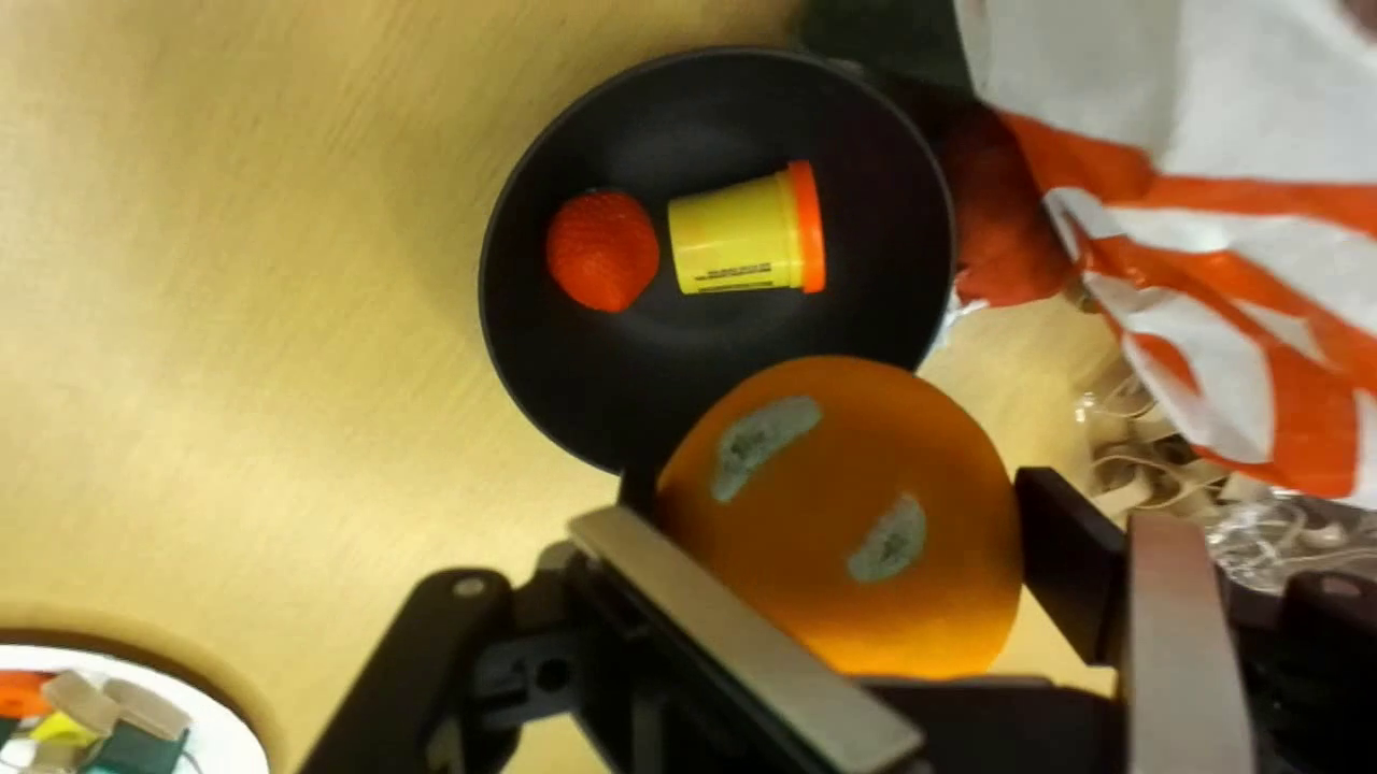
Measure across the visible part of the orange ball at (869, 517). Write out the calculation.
Real span: about 6.8 cm
Edges: (716, 402), (1011, 623)
Span in pixels = sqrt((1011 - 716)^2 + (623 - 402)^2) = 369 px
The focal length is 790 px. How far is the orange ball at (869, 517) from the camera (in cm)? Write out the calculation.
Depth = focal length * real span / span in pixels = 790 * 6.8 / 369 = 14.6 cm
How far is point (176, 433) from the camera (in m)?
0.359
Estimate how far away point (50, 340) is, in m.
0.325
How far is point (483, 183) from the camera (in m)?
0.312
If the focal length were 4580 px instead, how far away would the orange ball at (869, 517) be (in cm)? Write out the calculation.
Depth = focal length * real span / span in pixels = 4580 * 6.8 / 369 = 84.4 cm
